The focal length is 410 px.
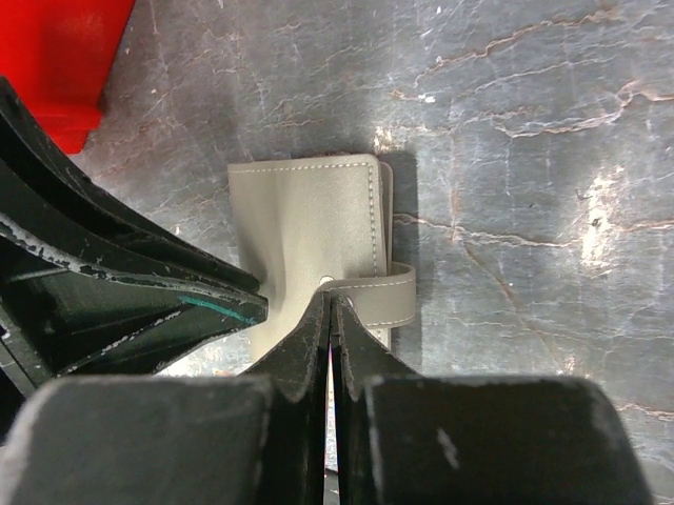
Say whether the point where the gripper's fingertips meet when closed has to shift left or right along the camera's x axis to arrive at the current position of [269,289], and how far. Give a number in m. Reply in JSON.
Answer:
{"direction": "left", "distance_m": 0.028}

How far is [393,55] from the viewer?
0.16 m

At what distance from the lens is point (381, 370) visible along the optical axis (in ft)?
0.27

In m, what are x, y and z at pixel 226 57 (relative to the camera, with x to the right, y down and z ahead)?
(-0.050, -0.091, 0.189)

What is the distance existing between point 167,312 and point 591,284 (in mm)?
154

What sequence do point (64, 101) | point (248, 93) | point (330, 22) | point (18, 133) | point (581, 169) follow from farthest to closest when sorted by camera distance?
point (64, 101) > point (248, 93) > point (330, 22) > point (581, 169) > point (18, 133)

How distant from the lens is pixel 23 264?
0.11 m

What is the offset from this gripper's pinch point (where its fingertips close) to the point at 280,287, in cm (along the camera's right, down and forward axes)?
(-2.2, -0.2, 3.6)

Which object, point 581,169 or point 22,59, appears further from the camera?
point 22,59

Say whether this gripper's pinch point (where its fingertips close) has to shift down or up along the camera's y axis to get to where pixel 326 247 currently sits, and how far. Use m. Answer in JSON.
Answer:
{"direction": "up", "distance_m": 0.020}

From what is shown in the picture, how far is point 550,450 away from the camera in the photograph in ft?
0.10

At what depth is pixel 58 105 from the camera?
20.8cm

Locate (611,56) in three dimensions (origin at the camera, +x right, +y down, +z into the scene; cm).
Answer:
(8.7, -6.2, 12.8)

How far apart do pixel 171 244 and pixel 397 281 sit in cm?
8.9

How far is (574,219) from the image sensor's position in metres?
0.14

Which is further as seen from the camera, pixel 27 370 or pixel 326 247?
pixel 326 247

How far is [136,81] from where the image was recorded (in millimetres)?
217

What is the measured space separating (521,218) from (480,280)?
2.9 centimetres

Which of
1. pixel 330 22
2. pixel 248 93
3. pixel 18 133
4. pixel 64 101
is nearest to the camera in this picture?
pixel 18 133

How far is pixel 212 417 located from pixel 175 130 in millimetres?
209

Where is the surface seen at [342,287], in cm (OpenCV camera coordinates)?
(0.3, 1.3, 15.8)

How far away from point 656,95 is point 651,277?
2.30 inches

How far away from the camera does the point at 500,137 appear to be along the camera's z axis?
0.15 metres

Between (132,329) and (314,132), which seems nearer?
(132,329)

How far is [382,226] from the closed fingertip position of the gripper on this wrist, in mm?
35

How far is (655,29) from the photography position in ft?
0.40

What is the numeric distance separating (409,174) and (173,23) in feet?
0.45
